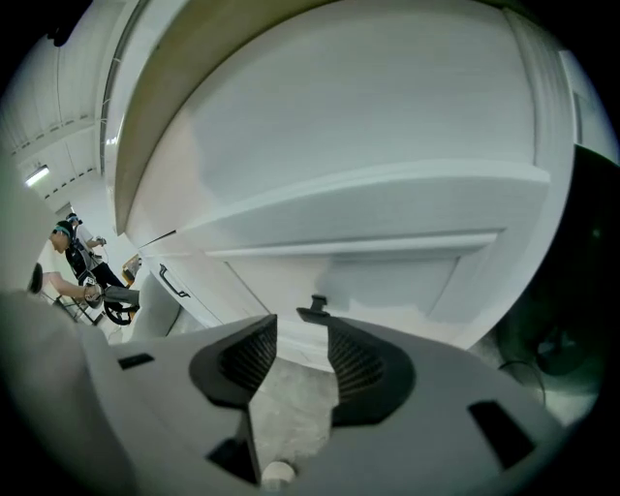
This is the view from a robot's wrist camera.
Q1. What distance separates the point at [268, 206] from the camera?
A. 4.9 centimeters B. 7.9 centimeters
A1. B

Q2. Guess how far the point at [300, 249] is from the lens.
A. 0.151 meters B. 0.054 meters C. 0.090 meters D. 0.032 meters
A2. C

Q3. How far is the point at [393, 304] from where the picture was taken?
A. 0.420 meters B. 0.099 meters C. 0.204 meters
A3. B

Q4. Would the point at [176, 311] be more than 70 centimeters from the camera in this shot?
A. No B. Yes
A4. B

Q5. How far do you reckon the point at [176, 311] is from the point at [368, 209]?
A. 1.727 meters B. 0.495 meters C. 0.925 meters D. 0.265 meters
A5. A

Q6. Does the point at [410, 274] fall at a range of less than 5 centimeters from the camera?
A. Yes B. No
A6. B

